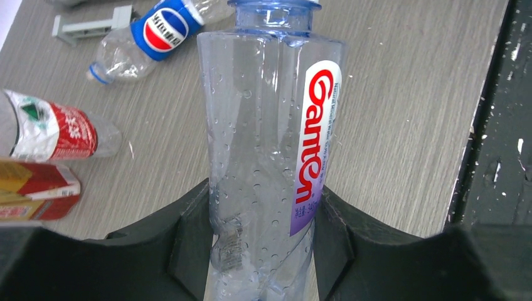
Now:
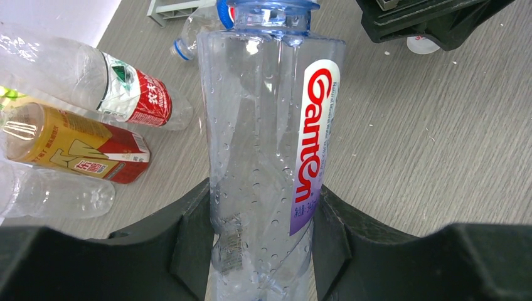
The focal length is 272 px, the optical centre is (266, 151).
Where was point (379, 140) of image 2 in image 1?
hidden
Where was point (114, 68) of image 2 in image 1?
[23, 108]
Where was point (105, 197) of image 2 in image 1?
hidden
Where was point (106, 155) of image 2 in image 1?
[29, 196]
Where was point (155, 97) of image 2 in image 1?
[77, 130]
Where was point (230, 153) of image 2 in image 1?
moved
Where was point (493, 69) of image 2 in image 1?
[378, 81]
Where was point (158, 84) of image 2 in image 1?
[78, 115]
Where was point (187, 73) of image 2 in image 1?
[109, 96]
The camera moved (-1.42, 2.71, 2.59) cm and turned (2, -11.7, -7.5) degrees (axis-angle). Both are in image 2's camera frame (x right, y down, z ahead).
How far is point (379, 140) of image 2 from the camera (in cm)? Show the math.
In image 1: hidden, so can't triangulate
Estimated depth: about 26.6 cm
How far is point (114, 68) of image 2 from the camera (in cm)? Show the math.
In image 1: (23, 108)
Lens distortion: small
Corrected for the turn = (23, 108) rotated by (-2, 11.7, 7.5) degrees = (115, 99)
Shift in y = 99 - 68 = 31 px
Pixels from centre = 99 - 151 = -52 px
Depth = (focal length * move down - pixels from centre * move ahead) / shift = (272 * 2.71 - (-52) * 2.59) / 31 = (737.12 - (-134.68)) / 31 = 871.8 / 31 = 28.1 cm
